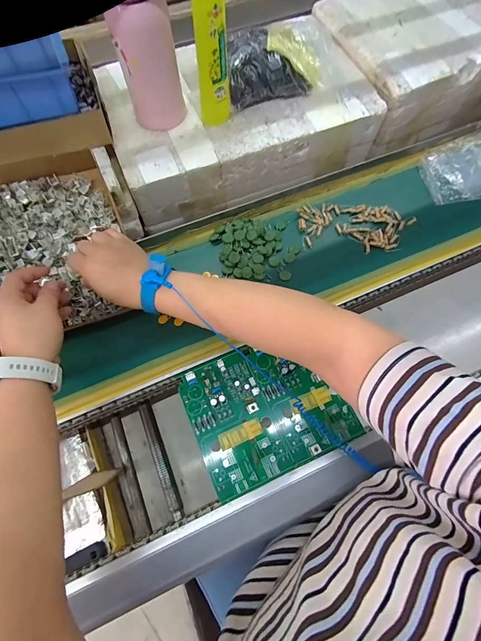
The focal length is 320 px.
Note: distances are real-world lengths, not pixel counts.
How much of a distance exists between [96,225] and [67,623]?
0.416 m

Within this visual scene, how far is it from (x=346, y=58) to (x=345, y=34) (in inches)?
2.37

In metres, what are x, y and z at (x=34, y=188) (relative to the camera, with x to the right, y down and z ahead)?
(-0.277, -0.176, 0.423)

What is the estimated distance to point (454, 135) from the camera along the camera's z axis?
0.564 metres

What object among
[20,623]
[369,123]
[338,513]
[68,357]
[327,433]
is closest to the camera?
[20,623]

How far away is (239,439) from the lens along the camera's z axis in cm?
39.0

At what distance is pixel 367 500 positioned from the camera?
0.278m

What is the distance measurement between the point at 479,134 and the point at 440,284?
0.278 meters

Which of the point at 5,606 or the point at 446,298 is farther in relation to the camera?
the point at 446,298

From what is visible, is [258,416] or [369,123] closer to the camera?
[258,416]

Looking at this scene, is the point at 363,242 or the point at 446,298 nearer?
the point at 363,242

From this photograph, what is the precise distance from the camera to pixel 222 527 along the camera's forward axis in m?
0.348

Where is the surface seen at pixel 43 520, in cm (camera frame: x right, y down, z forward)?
(-16.5, 16.7, 26.5)

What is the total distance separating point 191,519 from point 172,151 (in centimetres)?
50.8

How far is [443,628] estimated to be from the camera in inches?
7.25

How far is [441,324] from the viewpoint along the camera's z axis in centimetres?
55.7

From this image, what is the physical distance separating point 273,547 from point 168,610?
0.979 ft

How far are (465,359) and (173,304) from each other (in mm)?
502

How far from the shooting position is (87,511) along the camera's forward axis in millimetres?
434

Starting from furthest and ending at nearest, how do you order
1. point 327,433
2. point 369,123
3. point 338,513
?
point 369,123 > point 327,433 > point 338,513

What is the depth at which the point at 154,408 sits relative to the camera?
1.624ft

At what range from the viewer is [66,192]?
0.435 meters

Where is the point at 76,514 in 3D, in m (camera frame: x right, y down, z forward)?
(-0.223, 0.265, 0.430)
